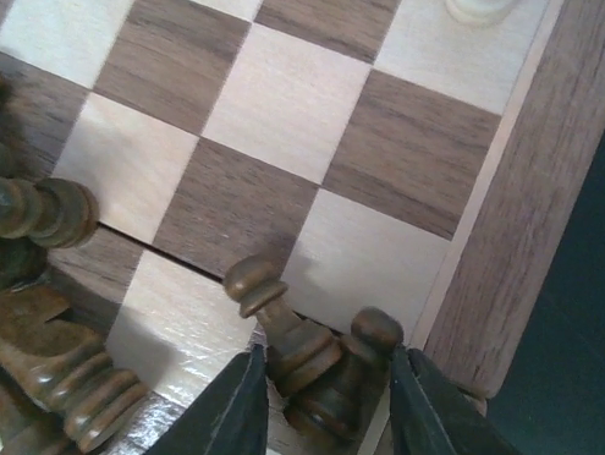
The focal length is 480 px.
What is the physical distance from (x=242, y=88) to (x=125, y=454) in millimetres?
87

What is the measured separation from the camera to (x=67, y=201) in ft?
0.34

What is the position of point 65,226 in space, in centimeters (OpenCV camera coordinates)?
(-5.1, 0.0, 10.4)

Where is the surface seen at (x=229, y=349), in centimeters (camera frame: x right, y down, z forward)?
(-1.6, 2.7, 10.7)

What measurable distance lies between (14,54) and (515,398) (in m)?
0.15

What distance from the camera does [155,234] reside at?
0.11 m

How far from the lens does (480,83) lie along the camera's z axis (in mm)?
103

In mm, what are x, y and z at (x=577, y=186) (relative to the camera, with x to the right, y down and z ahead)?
(59, -9, 100)

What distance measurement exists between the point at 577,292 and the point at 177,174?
0.10 m

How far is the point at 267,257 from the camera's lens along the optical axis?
0.11 metres

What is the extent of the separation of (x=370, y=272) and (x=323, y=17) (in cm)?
6.0

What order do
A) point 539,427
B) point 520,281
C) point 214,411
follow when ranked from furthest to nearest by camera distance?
point 539,427 > point 520,281 > point 214,411

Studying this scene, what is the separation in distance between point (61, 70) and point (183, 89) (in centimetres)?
3.2

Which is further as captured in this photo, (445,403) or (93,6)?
(93,6)

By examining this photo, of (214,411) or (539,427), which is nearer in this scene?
(214,411)

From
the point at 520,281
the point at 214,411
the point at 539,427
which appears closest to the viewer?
the point at 214,411

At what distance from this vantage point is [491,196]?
101 mm

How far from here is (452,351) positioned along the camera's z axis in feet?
0.33

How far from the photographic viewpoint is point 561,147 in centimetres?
10.0

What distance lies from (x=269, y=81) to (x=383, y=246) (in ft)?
0.15

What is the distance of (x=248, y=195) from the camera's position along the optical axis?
4.28 inches

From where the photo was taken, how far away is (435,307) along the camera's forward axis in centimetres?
10.2

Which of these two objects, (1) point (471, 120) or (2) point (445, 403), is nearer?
(2) point (445, 403)
